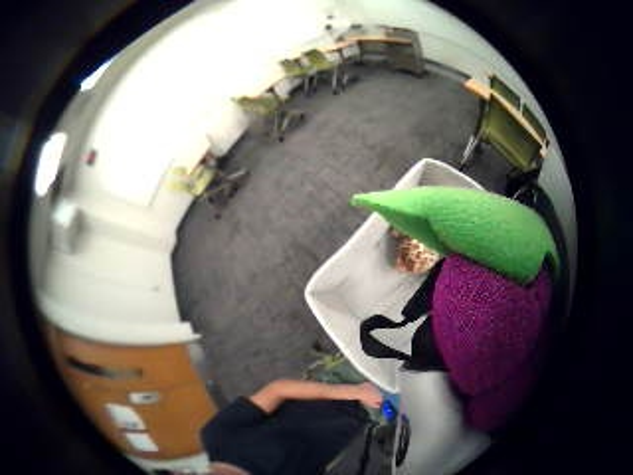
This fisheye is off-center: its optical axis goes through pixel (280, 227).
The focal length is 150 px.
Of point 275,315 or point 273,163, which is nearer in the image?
point 275,315

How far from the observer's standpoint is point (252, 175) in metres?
2.23

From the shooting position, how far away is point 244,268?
1.76 metres

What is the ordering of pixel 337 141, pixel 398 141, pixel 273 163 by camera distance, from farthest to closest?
pixel 273 163, pixel 337 141, pixel 398 141

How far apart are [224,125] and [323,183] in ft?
6.68

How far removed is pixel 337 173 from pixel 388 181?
0.49 meters

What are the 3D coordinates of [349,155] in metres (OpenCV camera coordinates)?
(0.671, -0.716, 1.358)

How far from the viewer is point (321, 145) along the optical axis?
1609 mm

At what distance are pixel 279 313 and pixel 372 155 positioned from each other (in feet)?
5.65

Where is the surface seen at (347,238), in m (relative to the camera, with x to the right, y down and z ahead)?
(0.525, 0.089, 1.166)

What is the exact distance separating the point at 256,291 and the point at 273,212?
89.9cm

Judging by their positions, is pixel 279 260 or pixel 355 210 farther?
pixel 279 260

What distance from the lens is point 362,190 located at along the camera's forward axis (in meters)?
1.19

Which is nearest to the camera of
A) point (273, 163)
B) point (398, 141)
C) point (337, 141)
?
point (398, 141)

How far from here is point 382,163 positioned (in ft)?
3.71

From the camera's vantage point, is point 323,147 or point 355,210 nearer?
point 355,210

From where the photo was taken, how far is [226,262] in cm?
200.1

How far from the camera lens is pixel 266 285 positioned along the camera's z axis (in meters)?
1.51

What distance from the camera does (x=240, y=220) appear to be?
81.15 inches

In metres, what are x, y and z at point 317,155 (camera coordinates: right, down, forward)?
(0.405, -0.811, 1.600)

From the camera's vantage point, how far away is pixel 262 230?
1.76m

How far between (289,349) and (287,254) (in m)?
0.91

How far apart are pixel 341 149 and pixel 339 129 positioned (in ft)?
1.11
